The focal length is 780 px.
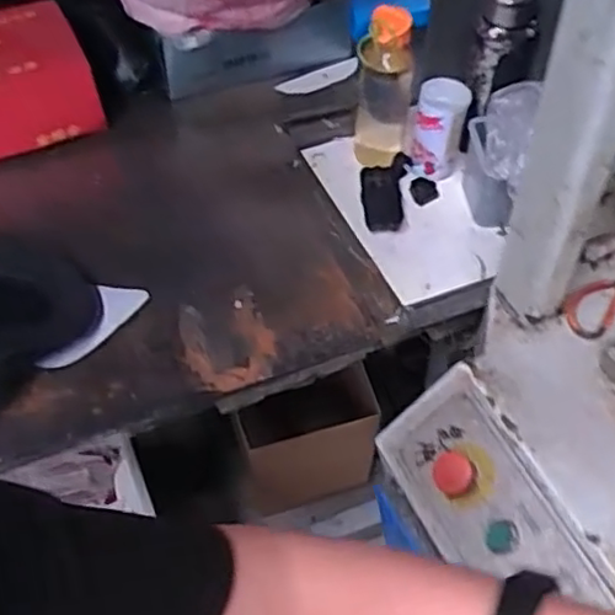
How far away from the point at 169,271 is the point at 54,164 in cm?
24.6

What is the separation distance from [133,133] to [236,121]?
14.7 cm

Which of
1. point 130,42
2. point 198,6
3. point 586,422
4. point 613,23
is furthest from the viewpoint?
point 130,42

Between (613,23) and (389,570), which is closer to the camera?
(389,570)

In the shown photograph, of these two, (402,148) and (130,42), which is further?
(130,42)

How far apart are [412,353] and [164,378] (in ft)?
1.801

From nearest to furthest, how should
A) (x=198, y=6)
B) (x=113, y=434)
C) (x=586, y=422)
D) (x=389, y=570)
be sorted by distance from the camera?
(x=389, y=570) < (x=586, y=422) < (x=113, y=434) < (x=198, y=6)

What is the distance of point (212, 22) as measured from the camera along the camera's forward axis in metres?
1.078

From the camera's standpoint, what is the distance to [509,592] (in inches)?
13.91

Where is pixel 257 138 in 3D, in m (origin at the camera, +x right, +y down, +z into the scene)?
(-0.067, -0.232, 1.121)

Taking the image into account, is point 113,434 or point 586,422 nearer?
point 586,422

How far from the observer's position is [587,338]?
2.419 feet

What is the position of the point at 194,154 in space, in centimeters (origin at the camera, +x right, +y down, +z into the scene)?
(-14.9, -20.2, 108.4)

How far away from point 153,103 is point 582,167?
0.723 metres

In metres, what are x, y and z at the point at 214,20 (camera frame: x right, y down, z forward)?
(-0.119, -0.370, 1.074)

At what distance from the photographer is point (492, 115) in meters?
0.927

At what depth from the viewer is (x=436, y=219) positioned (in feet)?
3.319

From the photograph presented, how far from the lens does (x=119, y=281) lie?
97.2 centimetres

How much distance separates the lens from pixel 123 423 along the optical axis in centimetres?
85.6

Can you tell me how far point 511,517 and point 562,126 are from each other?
0.328 meters

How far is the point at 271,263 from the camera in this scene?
0.987 meters

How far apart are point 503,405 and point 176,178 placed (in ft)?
1.910

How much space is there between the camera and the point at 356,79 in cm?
115.5
